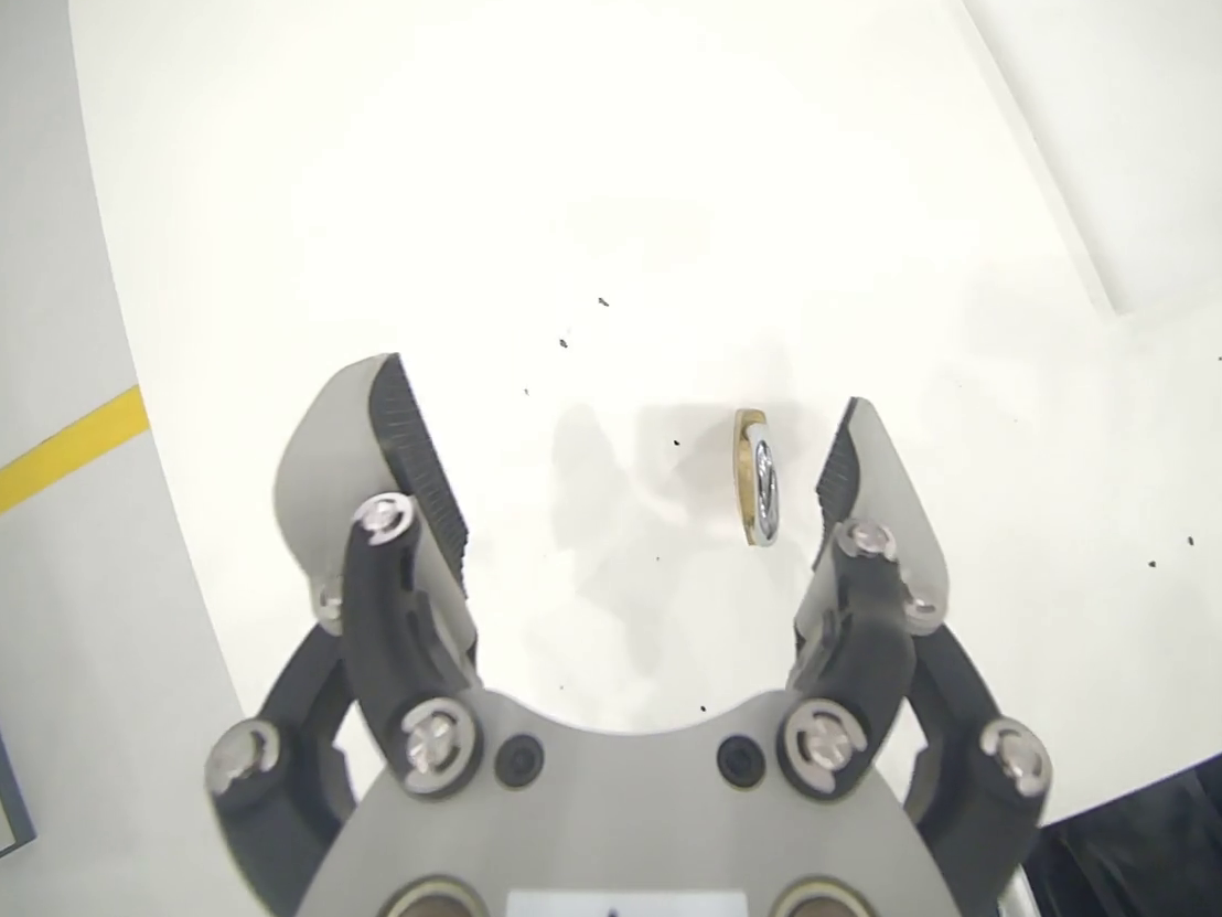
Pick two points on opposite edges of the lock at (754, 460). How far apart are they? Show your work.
Real span ≈ 5.1 cm
Opposite edges: (749, 409), (763, 546)
Span in pixels = sqrt((763 - 749)^2 + (546 - 409)^2) = 138 px
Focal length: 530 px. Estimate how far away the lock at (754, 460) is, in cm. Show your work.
Distance = focal length * real span / span in pixels = 530 * 5.1 / 138 = 19.6 cm
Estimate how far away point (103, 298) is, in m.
0.31
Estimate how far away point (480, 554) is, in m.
0.23
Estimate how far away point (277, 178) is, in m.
0.24
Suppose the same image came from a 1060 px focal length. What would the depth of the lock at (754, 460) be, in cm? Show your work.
Distance = focal length * real span / span in pixels = 1060 * 5.1 / 138 = 39.2 cm
